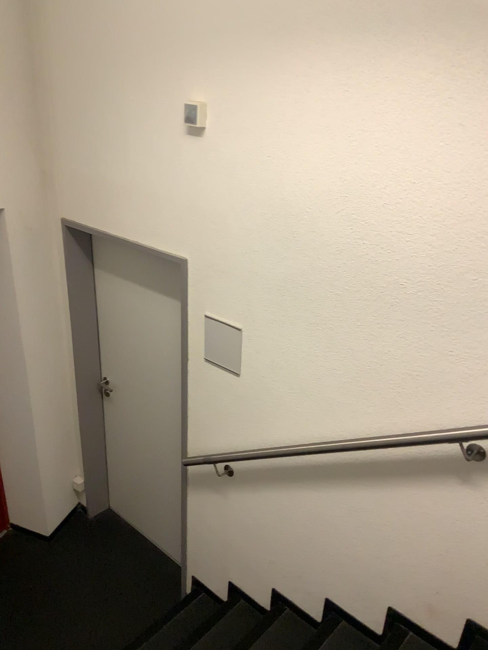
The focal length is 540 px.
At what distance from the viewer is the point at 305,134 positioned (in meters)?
1.76

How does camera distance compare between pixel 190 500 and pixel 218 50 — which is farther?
pixel 190 500

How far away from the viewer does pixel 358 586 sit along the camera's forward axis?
7.01ft

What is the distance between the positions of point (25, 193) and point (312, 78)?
5.46 ft

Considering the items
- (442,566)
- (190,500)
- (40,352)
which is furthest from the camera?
(40,352)

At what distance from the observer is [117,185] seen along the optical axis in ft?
8.17

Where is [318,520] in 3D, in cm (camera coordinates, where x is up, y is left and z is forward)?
(-83, -31, 220)

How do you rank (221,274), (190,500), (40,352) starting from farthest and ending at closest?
(40,352) → (190,500) → (221,274)

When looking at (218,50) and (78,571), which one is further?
(78,571)

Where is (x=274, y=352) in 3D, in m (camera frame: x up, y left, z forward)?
(-0.14, -0.12, 2.11)

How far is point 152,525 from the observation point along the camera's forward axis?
338cm

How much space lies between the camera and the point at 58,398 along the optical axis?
3.27m

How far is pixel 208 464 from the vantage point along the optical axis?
256 centimetres

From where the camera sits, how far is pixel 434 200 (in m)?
1.53

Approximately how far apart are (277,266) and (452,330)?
670 mm

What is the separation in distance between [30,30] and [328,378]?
2189mm

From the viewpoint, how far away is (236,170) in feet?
6.53

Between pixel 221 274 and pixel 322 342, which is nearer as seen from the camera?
pixel 322 342

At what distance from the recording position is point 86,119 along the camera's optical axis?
8.23 ft

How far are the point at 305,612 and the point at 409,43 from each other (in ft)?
7.39

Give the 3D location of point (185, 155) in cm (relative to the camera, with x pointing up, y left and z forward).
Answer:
(65, 23, 214)

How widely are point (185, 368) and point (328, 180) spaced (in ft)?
4.32

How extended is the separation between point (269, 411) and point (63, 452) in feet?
5.83
